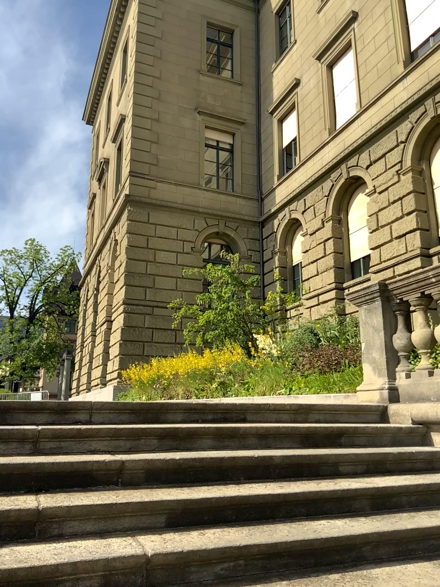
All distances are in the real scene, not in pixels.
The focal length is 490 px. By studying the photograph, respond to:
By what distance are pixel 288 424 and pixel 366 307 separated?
5.54 feet

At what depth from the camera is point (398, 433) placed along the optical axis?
361 cm

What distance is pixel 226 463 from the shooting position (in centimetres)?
280

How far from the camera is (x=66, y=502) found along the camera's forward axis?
2188 mm

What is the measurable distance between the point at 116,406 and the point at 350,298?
2.63 m

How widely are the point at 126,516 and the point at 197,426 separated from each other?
38.4 inches

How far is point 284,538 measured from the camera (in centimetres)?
217

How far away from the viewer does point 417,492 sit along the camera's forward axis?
2830 mm

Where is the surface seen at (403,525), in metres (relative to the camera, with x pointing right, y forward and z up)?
(0.90, 2.38, -1.16)

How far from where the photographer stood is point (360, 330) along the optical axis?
4.71 metres

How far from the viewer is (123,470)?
255 centimetres

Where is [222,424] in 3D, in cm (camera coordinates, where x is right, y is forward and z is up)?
(2, 323, -91)

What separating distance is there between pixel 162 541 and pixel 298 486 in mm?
935

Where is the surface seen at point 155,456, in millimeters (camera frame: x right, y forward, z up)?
(-342, 2637, -914)

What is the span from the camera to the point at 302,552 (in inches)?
86.8

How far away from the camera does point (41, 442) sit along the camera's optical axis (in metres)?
2.68
